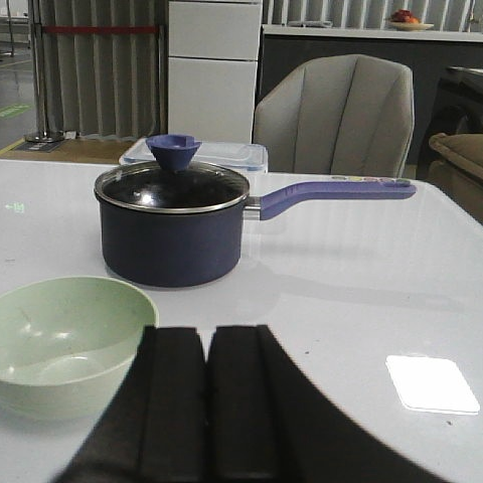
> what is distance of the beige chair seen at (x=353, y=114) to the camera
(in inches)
About 61.7 inches.
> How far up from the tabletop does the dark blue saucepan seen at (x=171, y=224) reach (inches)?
About 4.0 inches.
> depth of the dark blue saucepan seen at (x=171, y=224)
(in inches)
About 19.3 inches.
